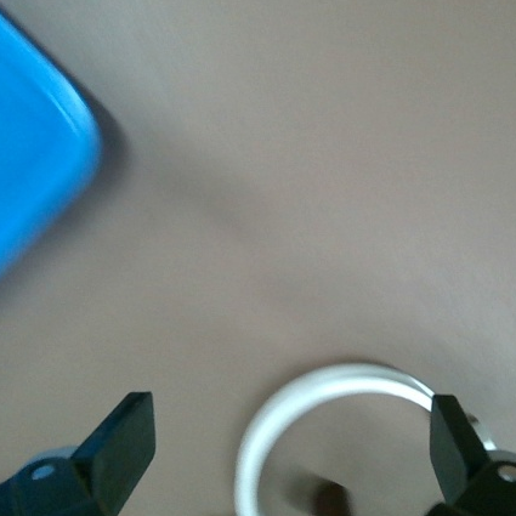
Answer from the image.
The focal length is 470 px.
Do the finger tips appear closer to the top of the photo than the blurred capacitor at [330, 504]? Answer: Yes.
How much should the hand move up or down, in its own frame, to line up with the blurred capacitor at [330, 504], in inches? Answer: Down: 5.4 in.
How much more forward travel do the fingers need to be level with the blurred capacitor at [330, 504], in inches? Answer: Roughly 6.1 in.
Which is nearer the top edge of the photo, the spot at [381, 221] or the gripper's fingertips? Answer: The spot at [381, 221].
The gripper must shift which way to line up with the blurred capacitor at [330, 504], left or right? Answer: Right.
